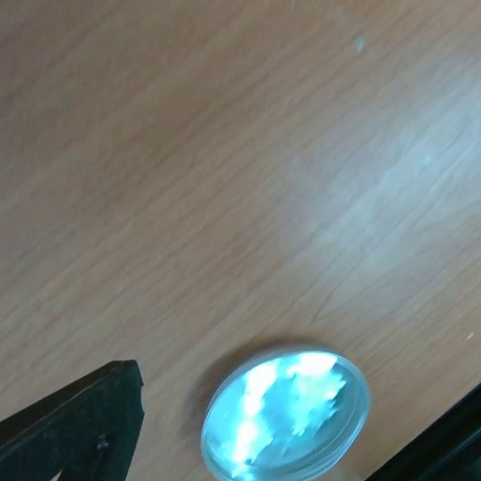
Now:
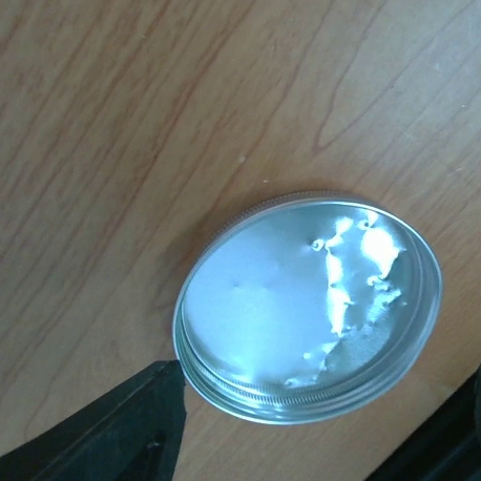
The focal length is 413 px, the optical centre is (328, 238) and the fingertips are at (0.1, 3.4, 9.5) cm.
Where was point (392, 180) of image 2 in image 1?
[351, 340]
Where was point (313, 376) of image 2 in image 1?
[272, 459]
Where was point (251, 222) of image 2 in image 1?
[268, 359]
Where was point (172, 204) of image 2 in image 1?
[228, 337]
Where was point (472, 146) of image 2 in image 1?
[399, 328]
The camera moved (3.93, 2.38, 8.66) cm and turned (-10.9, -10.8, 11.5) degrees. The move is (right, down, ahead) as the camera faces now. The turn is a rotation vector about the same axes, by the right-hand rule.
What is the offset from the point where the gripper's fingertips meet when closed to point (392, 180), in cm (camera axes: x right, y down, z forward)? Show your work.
Match in image 1: (351, 340)
Lens distortion: small
With the camera's turn undone = (351, 340) rotated by (10.9, 10.8, -11.5) degrees = (441, 247)
Shift in y = 247 − 180 = 67 px
Pixels from centre = 247 − 238 = 9 px
Depth = (focal length × move down − pixels from centre × move ahead) / shift = (413 × 2.38 − 9 × 8.66) / 67 = (982.94 − 77.94) / 67 = 905 / 67 = 13.5 cm
Right of the camera = (x − centre x) × depth / focal length = (392 − 328) × 13.5 / 413 = 2.1 cm
Down from the camera = (y − centre y) × depth / focal length = (180 − 238) × 13.5 / 413 = -1.9 cm
From the fingertips = (right, down, depth) − fingertips = (2.1, -1.9, 13.5) − (0.1, 3.4, 9.5) = (2.0, -5.3, 4.0) cm
Is that point where the fingertips would close? no
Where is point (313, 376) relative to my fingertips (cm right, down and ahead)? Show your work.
Match in image 1: (272, 459)
Lens distortion: small
With the camera's turn undone = (272, 459) rotated by (10.9, 10.8, -11.5) degrees = (385, 365)
Shift in x = 385 − 313 = 72 px
Pixels from centre = 385 − 328 = 57 px
Depth = (focal length × move right − pixels from centre × move ahead) / shift = (413 × 3.93 − 57 × 8.66) / 72 = (1623.09 − 493.62) / 72 = 1129.47 / 72 = 15.7 cm
Right of the camera = (x − centre x) × depth / focal length = (313 − 328) × 15.7 / 413 = -0.6 cm
Down from the camera = (y − centre y) × depth / focal length = (376 − 238) × 15.7 / 413 = 5.2 cm
From the fingertips = (right, down, depth) − fingertips = (-0.6, 5.2, 15.7) − (0.1, 3.4, 9.5) = (-0.7, 1.8, 6.2) cm
Is that point where the fingertips would close? no
